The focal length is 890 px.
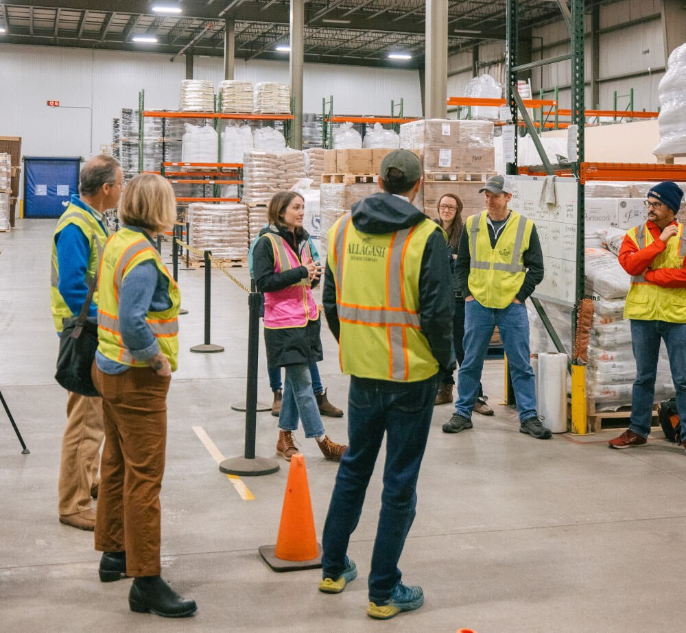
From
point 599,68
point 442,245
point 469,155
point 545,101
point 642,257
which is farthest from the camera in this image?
point 599,68

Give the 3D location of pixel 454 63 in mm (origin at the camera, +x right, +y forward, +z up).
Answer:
(4834, 38438, 10977)

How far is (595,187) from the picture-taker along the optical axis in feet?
24.6

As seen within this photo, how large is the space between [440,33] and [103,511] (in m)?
11.8

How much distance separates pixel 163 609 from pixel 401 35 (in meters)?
34.1

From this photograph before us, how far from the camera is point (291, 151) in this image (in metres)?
18.4

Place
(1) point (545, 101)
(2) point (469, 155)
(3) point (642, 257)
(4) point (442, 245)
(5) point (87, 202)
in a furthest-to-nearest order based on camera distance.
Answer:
(1) point (545, 101) > (2) point (469, 155) > (3) point (642, 257) > (5) point (87, 202) > (4) point (442, 245)

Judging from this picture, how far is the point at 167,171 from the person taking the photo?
20703mm

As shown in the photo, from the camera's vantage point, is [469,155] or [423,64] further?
[423,64]

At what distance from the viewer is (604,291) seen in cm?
662

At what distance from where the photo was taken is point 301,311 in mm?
5617

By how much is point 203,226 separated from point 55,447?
12.6 m

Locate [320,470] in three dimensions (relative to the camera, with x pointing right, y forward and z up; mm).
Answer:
(-143, 5684, -985)

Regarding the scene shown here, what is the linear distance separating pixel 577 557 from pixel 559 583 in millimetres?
344

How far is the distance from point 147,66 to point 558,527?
3644cm

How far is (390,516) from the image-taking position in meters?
3.53

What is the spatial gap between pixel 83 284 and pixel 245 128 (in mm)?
16421

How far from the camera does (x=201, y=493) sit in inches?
205

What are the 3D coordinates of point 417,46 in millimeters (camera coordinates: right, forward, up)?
(3141, 37406, 11406)

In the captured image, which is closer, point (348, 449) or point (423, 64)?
point (348, 449)

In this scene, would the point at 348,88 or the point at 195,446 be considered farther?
the point at 348,88

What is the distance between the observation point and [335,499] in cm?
366

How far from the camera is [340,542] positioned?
3711 millimetres
